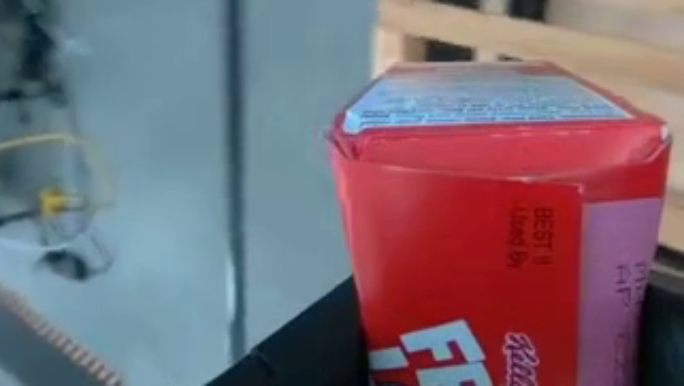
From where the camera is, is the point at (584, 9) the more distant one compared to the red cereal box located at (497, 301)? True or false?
true
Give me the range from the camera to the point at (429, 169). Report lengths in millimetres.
Somewhere near 74 millimetres.
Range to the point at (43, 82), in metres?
It's 3.073 metres away.
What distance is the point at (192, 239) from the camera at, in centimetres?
257.8 centimetres from the camera.
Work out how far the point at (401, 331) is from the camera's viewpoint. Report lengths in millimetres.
Maybe 79 millimetres.
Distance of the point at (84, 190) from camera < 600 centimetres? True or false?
true
